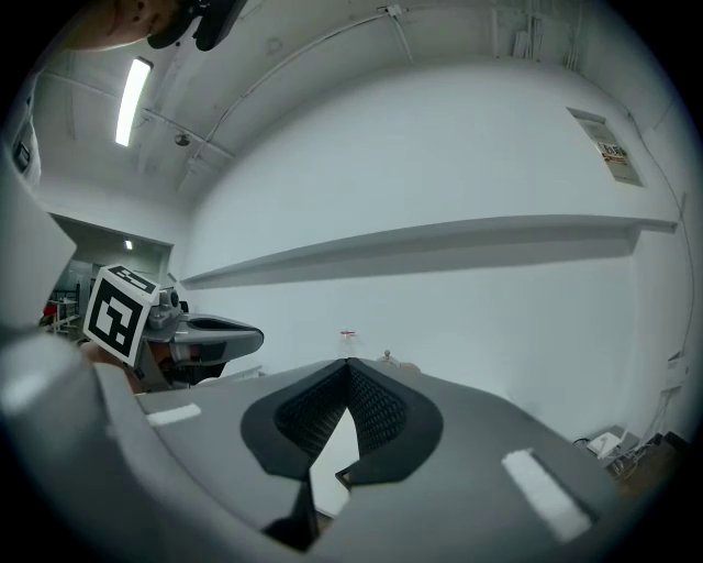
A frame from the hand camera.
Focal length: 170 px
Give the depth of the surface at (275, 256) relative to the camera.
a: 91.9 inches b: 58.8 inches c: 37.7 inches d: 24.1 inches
c
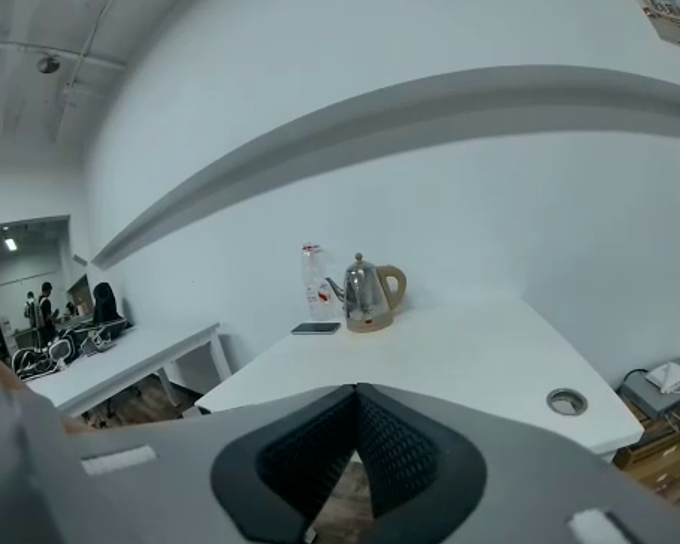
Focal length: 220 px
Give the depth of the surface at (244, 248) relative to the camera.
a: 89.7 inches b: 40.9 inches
b
